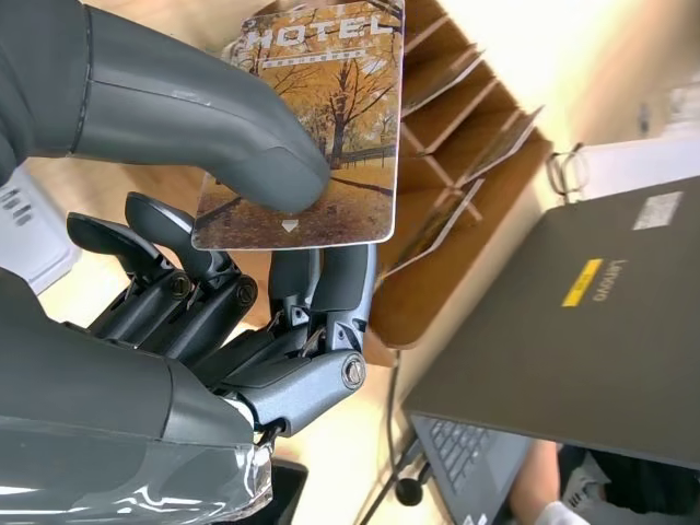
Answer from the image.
> I need to know: is pixel (x=697, y=249) nearer the camera than pixel (x=421, y=176) is?
Options: Yes | No
No
> I need to know: is pixel (x=535, y=80) nearer the camera than pixel (x=100, y=207) is?
Options: Yes | No
No
> I need to know: is pixel (x=649, y=385) nearer the camera than pixel (x=366, y=418) is?
Options: No | Yes
Yes
> Guess how far pixel (x=683, y=269) is from the lens.
Options: 40 centimetres | 14 centimetres | 20 centimetres | 28 centimetres
40 centimetres
> Taking depth into account, what's the distance between pixel (x=535, y=80) and pixel (x=697, y=249)?
Options: 31 centimetres | 66 centimetres | 141 centimetres | 14 centimetres
31 centimetres
